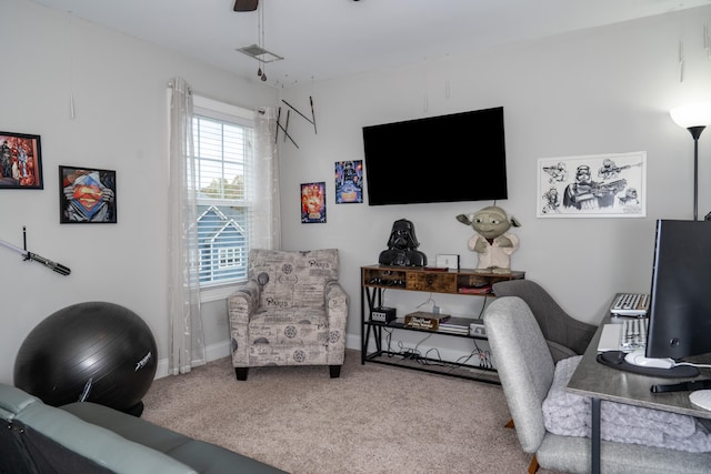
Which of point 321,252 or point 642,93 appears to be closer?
point 642,93

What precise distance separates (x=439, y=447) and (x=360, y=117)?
9.51ft

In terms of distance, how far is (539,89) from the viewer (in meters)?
3.43

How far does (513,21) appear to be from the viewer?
3125 mm

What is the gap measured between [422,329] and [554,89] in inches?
80.5

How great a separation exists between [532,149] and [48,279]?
3469mm

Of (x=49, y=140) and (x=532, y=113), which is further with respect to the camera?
(x=532, y=113)

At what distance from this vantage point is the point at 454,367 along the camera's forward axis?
147 inches

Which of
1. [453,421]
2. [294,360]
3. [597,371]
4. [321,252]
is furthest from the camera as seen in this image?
[321,252]

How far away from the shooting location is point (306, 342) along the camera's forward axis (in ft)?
11.3

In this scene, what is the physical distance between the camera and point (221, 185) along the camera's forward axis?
414cm

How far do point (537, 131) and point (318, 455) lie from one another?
8.86 ft

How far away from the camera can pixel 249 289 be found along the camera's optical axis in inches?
148

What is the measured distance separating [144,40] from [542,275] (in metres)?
3.49

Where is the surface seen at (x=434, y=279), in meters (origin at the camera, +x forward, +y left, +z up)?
(3.57, -0.62, -0.33)

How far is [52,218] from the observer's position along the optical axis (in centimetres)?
295

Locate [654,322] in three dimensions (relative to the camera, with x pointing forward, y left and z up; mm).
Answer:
(1166, -760, -217)

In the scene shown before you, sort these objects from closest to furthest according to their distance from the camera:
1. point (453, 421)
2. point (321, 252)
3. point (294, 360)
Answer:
1. point (453, 421)
2. point (294, 360)
3. point (321, 252)

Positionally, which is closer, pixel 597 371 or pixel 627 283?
pixel 597 371

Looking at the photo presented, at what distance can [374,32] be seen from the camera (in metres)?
3.31

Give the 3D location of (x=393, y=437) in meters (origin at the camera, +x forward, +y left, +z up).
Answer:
(2.53, -0.21, -1.11)

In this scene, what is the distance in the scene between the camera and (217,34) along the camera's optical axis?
336 centimetres

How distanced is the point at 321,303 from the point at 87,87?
2.39m
